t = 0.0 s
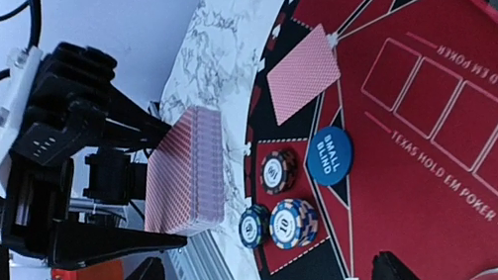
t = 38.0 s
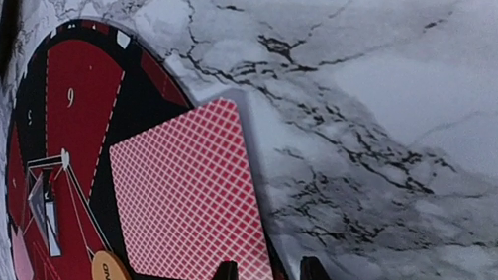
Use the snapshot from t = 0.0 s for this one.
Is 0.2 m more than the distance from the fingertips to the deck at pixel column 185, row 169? Yes.
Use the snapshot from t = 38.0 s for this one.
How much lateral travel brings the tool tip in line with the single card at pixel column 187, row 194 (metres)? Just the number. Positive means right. -0.031
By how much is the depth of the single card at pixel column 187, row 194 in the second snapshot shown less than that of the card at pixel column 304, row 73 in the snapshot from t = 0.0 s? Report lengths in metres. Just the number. 0.195
